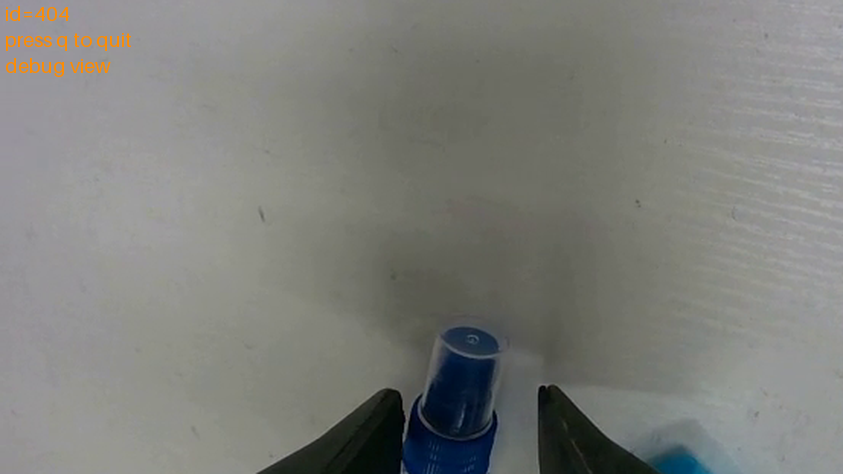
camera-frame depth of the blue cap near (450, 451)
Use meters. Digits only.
0.144
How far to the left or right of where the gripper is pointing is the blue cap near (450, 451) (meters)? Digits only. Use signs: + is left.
+0.004
